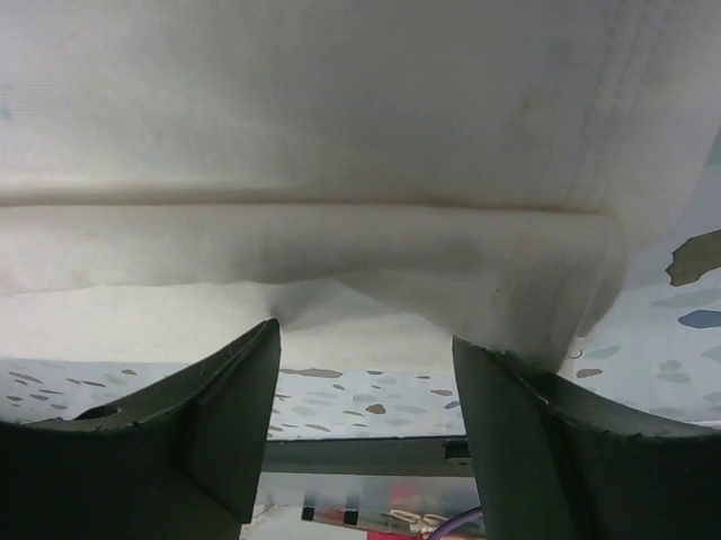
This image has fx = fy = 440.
- point-to-point distance the surface at 127,287–the surface at 194,163: 65 mm
- point-to-point distance the surface at 605,36–the surface at 187,100: 71 mm
- point-to-point distance the surface at 536,488–the surface at 497,294: 52 mm
- foreground pick, the surface at 497,294 vs the surface at 536,488: the surface at 536,488
